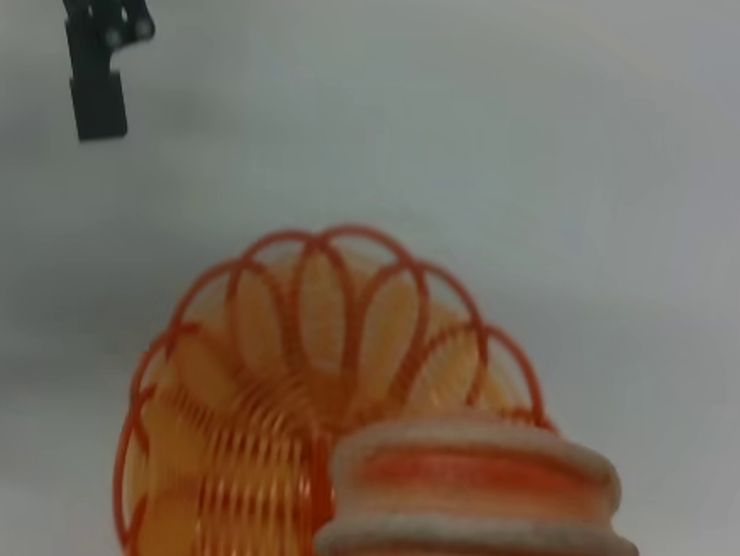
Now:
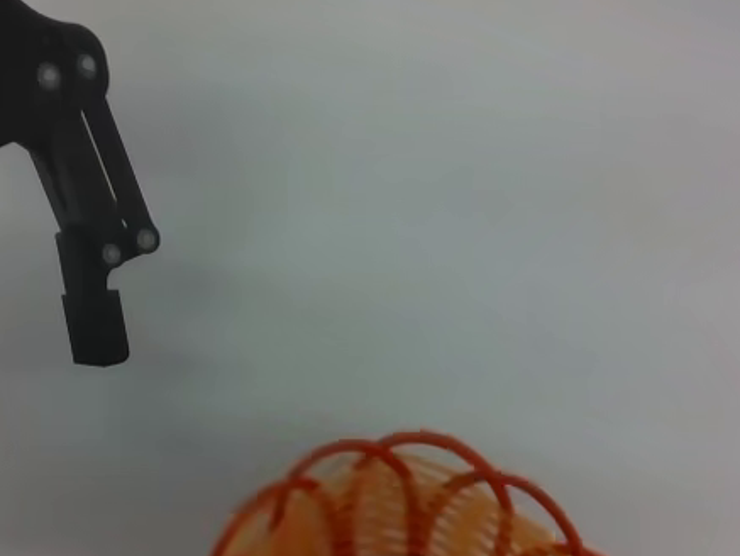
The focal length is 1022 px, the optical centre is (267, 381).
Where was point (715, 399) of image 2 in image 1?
[611, 232]
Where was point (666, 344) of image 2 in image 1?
[574, 185]
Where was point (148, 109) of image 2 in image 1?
out of view
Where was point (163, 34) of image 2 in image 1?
out of view
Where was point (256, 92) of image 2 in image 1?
out of view
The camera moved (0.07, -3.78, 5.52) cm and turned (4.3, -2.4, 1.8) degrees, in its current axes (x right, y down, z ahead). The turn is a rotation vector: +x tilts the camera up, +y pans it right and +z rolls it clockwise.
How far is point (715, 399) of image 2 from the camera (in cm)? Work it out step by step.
Same point in image 1: (611, 232)
Lens distortion: small
Corrected for the turn = (611, 232) rotated by (-4.3, 2.4, -1.8) degrees = (652, 297)
Parallax in y = 297 - 399 = -102 px
Pixels from centre = 297 - 381 = -84 px
Depth = (focal length * move down - pixels from centre * move ahead) / parallax = (1022 * (-3.78) - (-84) * 5.52) / (-102) = (-3863.16 - (-463.68)) / (-102) = -3399.48 / (-102) = 33.3 cm
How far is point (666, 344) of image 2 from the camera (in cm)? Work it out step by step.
Same point in image 1: (574, 185)
Lens distortion: small
Corrected for the turn = (574, 185) rotated by (-4.3, 2.4, -1.8) degrees = (612, 251)
Parallax in y = 251 - 344 = -93 px
Pixels from centre = 251 - 381 = -130 px
Depth = (focal length * move down - pixels from centre * move ahead) / parallax = (1022 * (-3.78) - (-130) * 5.52) / (-93) = (-3863.16 - (-717.6)) / (-93) = -3145.56 / (-93) = 33.8 cm
